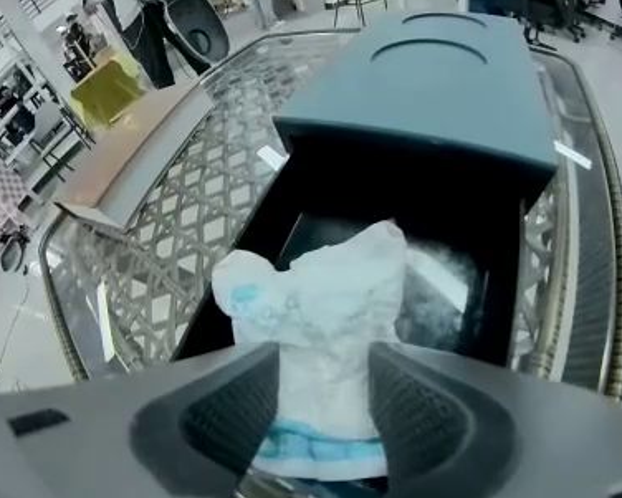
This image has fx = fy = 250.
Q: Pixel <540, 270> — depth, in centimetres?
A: 12.8
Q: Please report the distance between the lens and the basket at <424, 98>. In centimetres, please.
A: 11.3
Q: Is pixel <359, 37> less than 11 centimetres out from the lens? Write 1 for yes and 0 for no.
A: 0
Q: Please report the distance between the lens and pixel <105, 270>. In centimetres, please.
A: 22.0
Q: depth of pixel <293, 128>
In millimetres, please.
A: 133
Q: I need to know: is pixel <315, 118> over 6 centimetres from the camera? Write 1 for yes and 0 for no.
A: 1
